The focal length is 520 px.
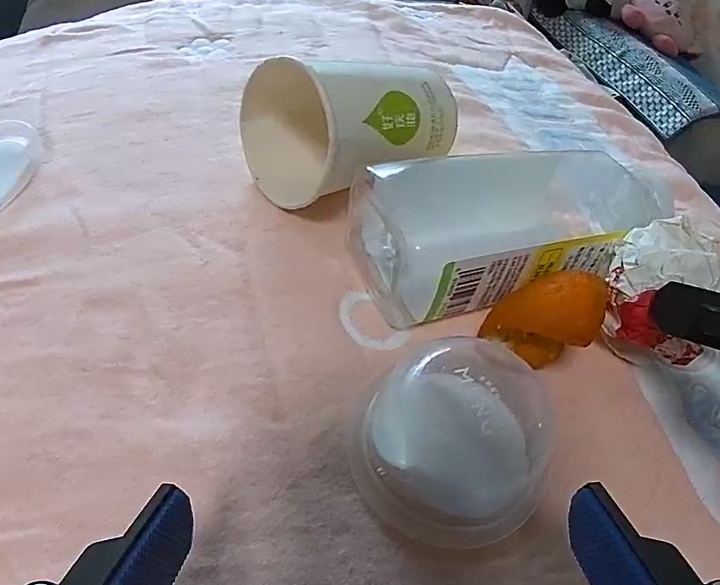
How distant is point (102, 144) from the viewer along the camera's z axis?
10.03 inches

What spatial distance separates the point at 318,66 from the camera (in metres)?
0.192

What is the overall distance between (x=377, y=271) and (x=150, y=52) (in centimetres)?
27.4

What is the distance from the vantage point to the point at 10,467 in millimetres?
137

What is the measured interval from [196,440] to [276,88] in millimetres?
148

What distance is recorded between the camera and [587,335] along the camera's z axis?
0.175 m

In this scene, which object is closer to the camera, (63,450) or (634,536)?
(634,536)

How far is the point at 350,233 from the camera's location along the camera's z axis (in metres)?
0.220

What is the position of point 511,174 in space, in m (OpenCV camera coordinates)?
(0.068, -0.054, 0.225)

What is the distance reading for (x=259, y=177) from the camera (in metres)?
0.240

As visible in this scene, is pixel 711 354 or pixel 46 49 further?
pixel 46 49

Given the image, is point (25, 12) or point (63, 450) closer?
point (63, 450)

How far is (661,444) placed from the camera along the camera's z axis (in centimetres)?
17.4

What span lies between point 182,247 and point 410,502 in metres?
0.136

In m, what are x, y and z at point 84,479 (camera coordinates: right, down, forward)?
(-0.087, 0.056, 0.139)

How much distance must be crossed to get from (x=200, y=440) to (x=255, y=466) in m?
0.020

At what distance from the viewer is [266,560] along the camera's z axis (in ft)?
0.433

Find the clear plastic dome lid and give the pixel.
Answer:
(450, 440)
